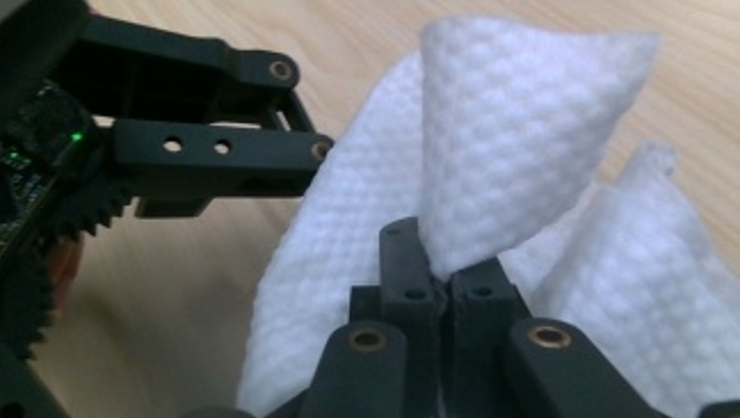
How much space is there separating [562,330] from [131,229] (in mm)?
156

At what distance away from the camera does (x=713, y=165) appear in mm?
145

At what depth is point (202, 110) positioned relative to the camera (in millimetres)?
118

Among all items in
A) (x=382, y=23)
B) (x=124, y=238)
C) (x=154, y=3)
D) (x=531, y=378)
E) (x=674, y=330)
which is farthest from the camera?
(x=154, y=3)

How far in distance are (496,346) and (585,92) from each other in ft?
0.141

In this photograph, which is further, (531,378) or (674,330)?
(674,330)

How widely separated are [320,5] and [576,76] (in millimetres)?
169

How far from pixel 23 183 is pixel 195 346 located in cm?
8.0

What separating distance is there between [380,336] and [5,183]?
0.211 feet

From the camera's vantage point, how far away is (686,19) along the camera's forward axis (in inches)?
6.98

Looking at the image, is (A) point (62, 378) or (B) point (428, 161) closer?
(B) point (428, 161)

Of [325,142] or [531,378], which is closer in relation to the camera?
[531,378]

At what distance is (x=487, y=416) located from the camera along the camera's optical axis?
0.248 ft

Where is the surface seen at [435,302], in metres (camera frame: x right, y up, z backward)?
(0.010, -0.015, -0.076)

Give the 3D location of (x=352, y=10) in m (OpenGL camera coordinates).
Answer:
(-0.007, 0.086, -0.218)

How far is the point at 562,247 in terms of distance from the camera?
0.327 feet

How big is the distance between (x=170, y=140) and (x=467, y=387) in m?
0.076

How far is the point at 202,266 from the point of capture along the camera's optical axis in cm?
16.3

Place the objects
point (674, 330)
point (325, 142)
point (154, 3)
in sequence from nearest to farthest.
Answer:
point (674, 330) → point (325, 142) → point (154, 3)

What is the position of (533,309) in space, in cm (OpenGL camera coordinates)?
(3.1, -1.9, -9.3)

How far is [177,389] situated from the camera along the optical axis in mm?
141

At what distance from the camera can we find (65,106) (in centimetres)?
8.7

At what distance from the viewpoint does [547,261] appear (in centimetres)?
9.8
